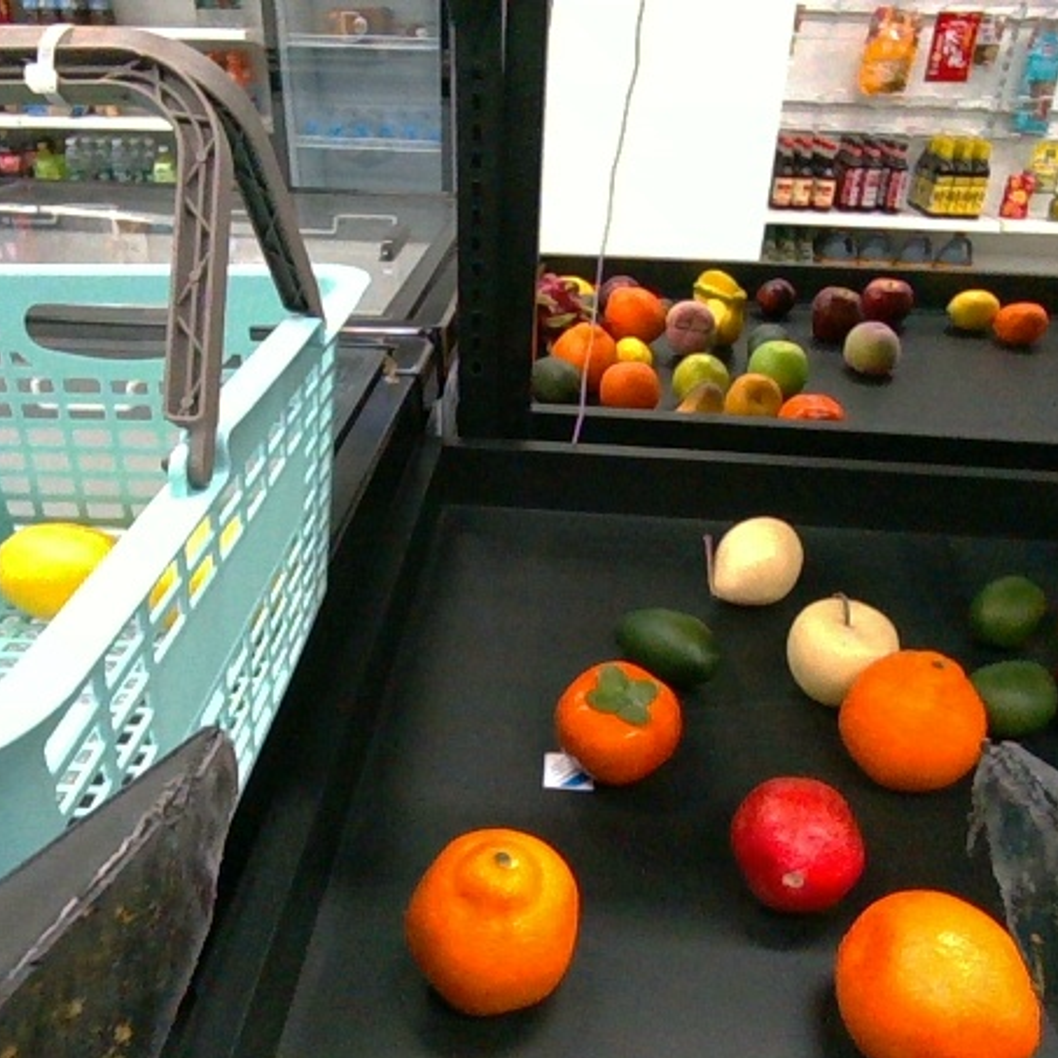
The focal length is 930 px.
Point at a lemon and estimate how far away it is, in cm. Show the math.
Position in the image: (54, 571)
Opposite edges: (8, 603), (77, 524)
Apparent size = sqrt((77 - 8)^2 + (603 - 524)^2) = 105 px
Real size: about 5.9 cm
Depth = focal length * real size / apparent size = 930 * 5.9 / 105 = 52.3 cm
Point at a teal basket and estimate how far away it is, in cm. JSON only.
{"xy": [127, 676], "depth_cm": 27.1}
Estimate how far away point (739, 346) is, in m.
1.444
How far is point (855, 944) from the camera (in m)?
0.490
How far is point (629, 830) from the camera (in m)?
0.619
